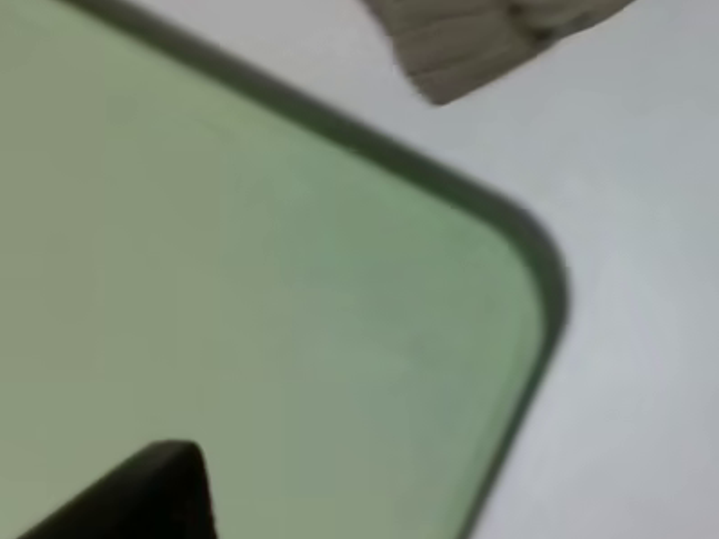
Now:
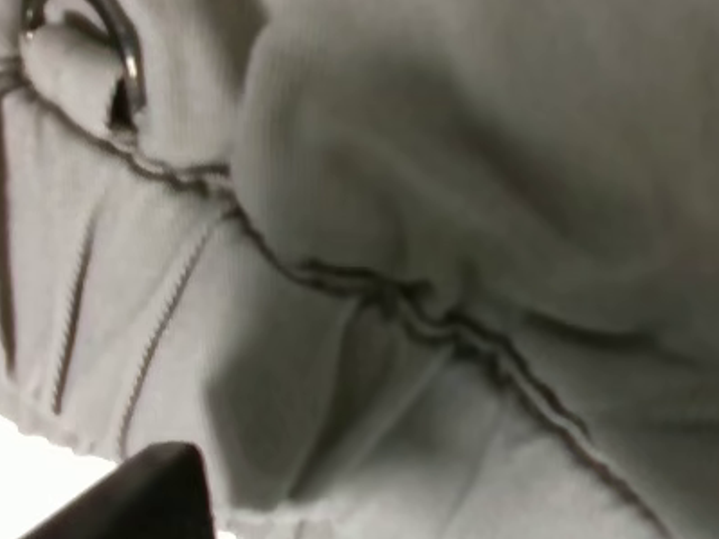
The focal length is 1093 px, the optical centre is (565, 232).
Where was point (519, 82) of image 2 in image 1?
out of view
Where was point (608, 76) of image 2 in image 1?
out of view
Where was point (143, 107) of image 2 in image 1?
out of view
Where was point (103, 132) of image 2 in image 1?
out of view
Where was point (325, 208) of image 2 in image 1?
out of view
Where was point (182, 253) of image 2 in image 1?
out of view
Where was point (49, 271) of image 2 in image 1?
out of view
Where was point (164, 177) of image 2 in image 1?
out of view
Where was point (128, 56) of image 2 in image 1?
out of view
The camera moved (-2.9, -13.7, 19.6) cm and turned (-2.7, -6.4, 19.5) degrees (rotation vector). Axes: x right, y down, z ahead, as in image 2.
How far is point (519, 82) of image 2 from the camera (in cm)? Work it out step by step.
Match in image 1: out of view, so can't triangulate
Estimated depth ≈ 12.2 cm
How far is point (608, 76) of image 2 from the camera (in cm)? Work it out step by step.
Match in image 1: out of view, so can't triangulate
Estimated depth ≈ 11.9 cm
